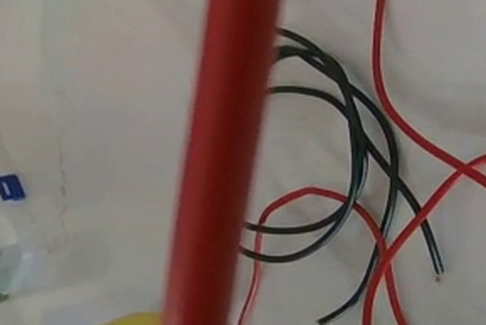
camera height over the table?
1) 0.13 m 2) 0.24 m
2)
